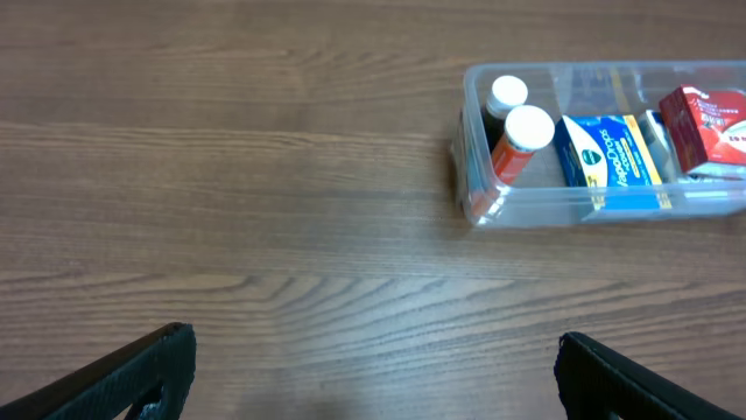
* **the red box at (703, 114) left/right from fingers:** 12.2 inches right
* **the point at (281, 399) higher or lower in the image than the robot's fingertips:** lower
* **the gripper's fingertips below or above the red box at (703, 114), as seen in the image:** below
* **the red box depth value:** 13.9 inches
